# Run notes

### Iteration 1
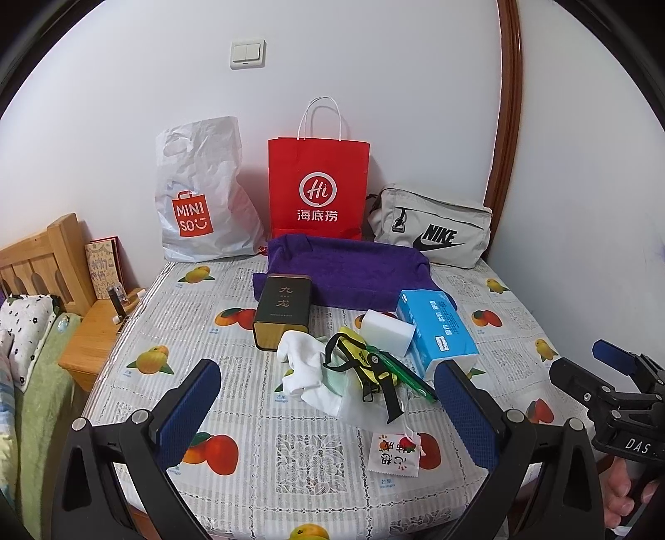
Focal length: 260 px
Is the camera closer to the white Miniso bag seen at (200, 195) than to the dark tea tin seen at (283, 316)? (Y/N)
N.
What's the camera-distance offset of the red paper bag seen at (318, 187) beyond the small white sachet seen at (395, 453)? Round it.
0.30 m.
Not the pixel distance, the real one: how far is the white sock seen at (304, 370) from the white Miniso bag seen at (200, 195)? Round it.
0.39 m.
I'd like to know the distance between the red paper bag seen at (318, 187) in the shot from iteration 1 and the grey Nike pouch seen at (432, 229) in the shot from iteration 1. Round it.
0.30 m.

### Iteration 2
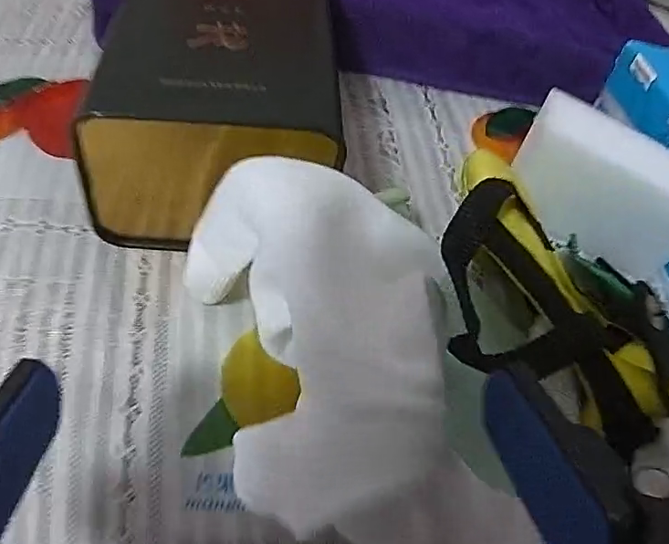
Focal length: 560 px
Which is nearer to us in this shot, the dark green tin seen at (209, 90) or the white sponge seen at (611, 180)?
The dark green tin.
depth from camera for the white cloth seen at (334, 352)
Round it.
0.12 m.

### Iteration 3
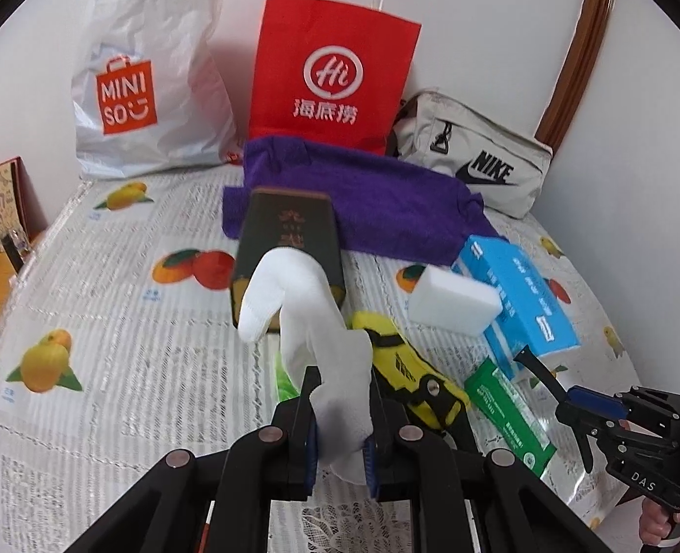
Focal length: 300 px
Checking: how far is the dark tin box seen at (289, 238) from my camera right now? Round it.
0.22 m.
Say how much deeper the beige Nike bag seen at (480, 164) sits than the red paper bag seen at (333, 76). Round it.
0.11 m.
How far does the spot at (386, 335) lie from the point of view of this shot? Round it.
0.21 m.

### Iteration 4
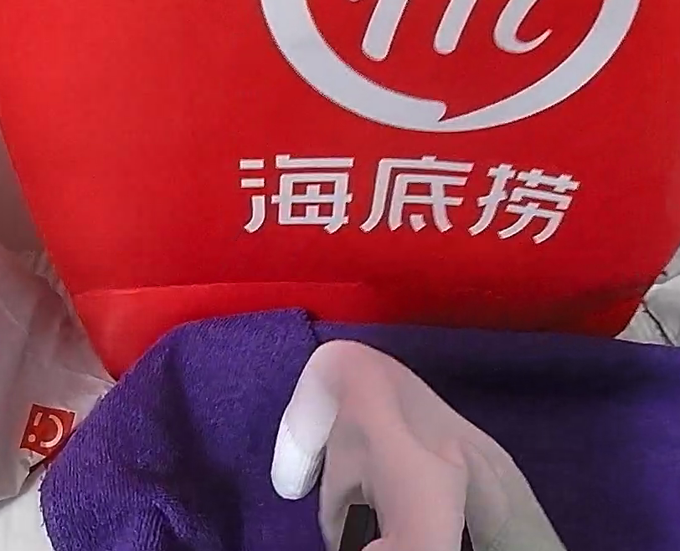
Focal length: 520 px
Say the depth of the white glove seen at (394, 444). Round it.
0.11 m.
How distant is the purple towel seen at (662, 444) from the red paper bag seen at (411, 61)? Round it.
0.20 m.
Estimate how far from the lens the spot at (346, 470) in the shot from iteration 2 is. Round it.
0.11 m.
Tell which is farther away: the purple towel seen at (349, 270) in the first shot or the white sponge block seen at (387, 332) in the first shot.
The purple towel.

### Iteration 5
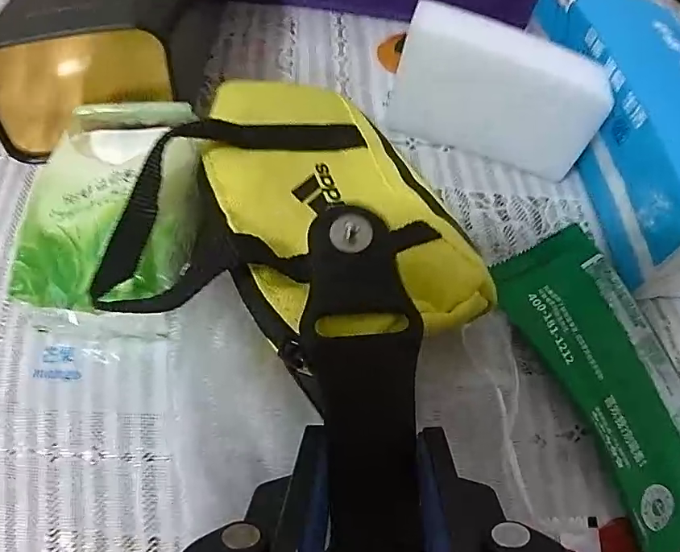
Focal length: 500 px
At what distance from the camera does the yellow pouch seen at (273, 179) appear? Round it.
0.14 m.
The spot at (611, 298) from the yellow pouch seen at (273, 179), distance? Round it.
0.12 m.
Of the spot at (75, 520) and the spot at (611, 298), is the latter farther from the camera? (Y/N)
Y.

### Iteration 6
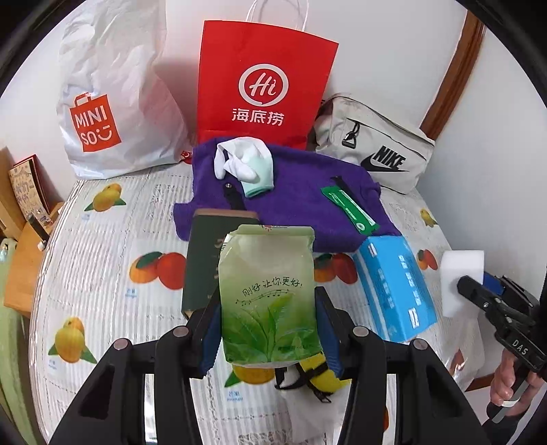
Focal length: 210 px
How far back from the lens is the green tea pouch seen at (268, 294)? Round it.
0.11 m.
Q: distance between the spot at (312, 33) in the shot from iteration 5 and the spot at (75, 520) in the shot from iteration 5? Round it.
0.23 m.
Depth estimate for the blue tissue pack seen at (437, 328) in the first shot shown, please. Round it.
0.36 m.
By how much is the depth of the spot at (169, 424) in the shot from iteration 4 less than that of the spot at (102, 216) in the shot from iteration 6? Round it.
0.11 m.
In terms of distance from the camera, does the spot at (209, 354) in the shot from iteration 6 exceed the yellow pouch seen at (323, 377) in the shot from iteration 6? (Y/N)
N.
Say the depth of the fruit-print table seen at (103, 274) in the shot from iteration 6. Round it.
0.22 m.
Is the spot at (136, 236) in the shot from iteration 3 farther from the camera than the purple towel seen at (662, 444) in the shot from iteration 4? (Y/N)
Y.
